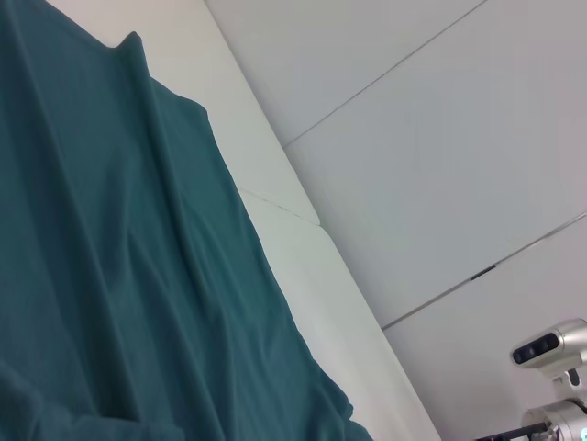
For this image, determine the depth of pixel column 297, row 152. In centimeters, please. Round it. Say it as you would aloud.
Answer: one hundred five centimetres
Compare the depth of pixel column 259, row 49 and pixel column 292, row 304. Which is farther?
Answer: pixel column 259, row 49
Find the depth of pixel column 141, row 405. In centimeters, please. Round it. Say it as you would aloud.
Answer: thirty-two centimetres
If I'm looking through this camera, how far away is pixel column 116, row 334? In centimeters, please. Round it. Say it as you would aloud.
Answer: thirty-three centimetres
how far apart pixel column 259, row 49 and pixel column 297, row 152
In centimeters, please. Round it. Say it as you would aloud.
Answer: twenty-four centimetres
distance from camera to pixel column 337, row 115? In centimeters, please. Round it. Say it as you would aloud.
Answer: one hundred three centimetres
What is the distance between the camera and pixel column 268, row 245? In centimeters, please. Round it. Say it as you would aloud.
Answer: sixty-eight centimetres
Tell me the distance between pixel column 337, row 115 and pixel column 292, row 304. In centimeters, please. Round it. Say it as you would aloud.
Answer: forty-nine centimetres
